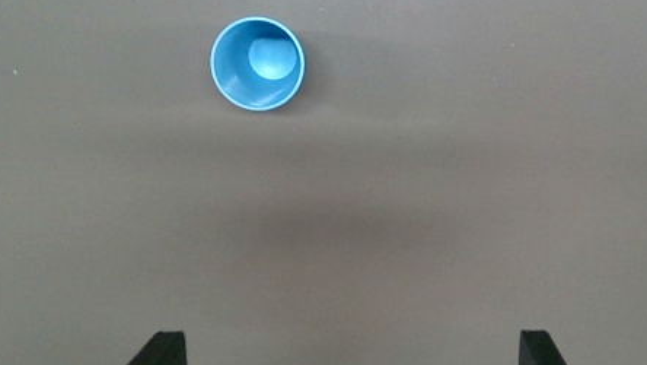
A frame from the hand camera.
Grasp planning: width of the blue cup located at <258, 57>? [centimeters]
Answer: about 8.8cm
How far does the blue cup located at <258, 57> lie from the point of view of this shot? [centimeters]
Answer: about 57.3cm
